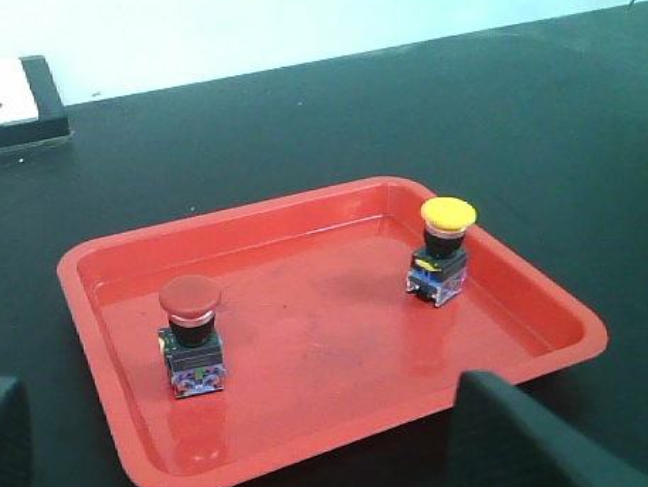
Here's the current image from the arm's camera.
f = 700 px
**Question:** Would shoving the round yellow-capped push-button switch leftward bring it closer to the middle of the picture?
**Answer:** Yes.

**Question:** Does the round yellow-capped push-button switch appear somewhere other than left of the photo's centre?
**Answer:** Yes.

